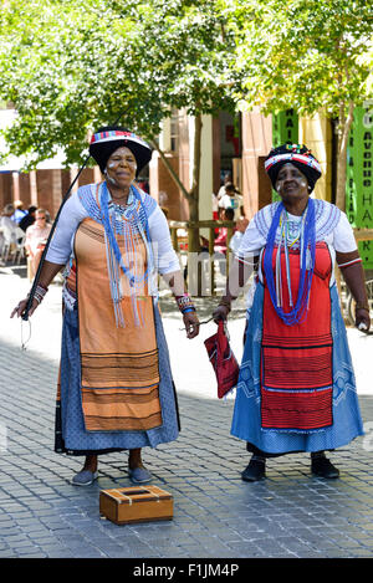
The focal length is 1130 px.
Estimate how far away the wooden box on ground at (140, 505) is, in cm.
558.2
